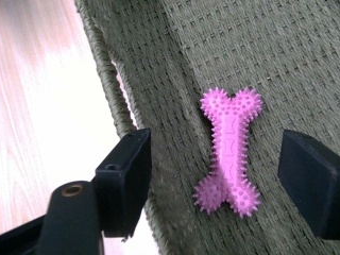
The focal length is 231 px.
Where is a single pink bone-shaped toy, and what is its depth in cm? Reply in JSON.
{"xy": [229, 154], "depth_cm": 20.4}
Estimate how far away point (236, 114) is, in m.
0.211
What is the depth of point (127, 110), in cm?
13.7
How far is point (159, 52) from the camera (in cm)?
26.5
